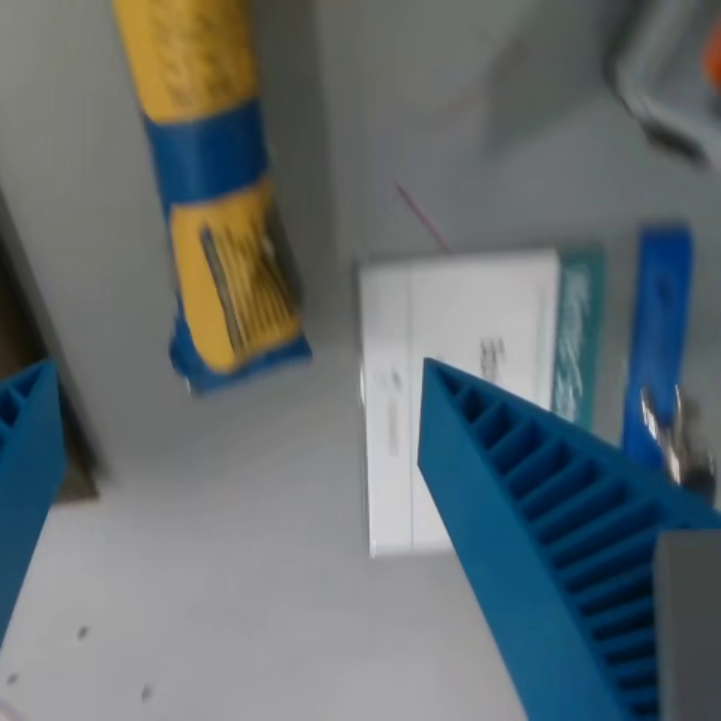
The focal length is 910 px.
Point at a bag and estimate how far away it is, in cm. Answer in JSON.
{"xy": [218, 227], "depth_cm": 23.9}
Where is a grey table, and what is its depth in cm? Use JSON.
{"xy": [256, 601], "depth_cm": 33.0}
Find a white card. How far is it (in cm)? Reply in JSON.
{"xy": [455, 313], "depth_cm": 28.2}
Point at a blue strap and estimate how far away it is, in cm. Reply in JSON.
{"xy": [657, 331], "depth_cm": 28.1}
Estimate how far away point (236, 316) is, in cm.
25.1
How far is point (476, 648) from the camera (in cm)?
33.7
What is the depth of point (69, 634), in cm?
33.9
